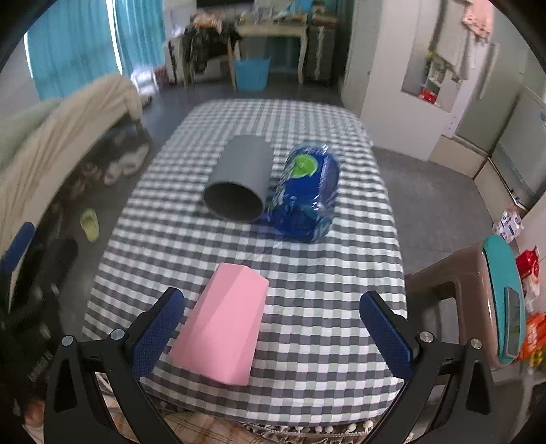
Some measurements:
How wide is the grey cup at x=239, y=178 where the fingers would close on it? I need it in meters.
0.065 m
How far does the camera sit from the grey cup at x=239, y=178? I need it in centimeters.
20.5 cm
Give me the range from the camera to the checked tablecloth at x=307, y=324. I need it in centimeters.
19.2 cm
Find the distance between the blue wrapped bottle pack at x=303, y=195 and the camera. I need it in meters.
0.199 m
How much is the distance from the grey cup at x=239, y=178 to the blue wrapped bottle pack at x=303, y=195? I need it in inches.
2.6 in
